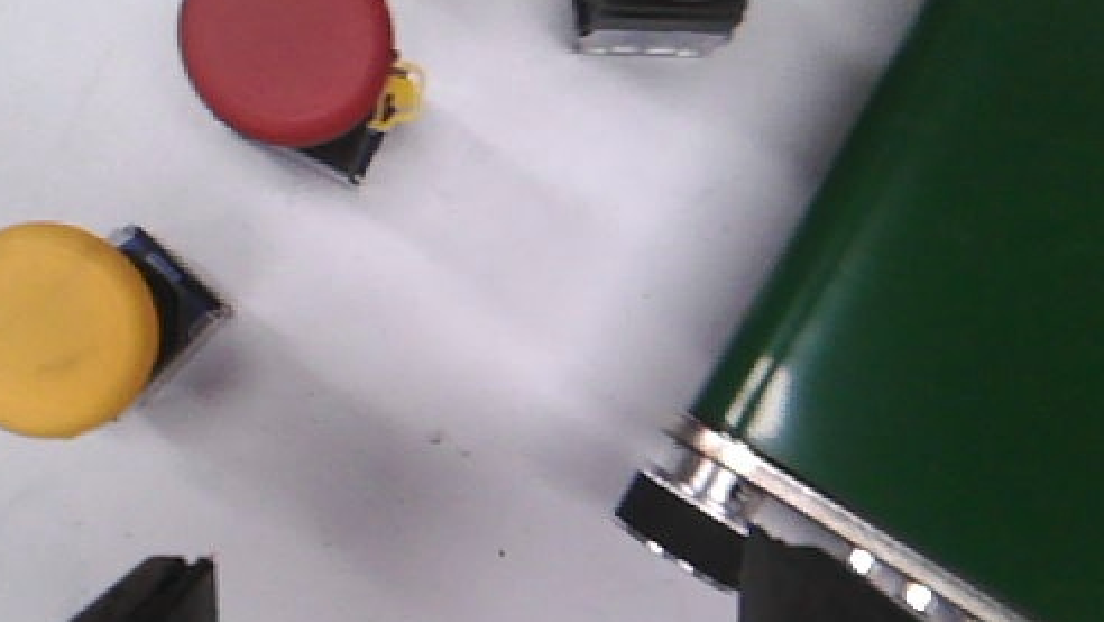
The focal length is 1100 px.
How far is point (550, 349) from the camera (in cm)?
27.7
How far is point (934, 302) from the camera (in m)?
0.210
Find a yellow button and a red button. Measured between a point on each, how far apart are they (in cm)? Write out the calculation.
Yellow button: pixel (50, 328), depth ≈ 19.7 cm
Red button: pixel (288, 48), depth ≈ 19.7 cm
Gap across the image ≈ 6.5 cm
Depth gap = 19.7 - 19.7 = 0.0 cm
Distance = √(gap across the image² + depth gap²) = √(6.5² + 0.0²) = 6.5 cm
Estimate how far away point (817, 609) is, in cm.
10.4
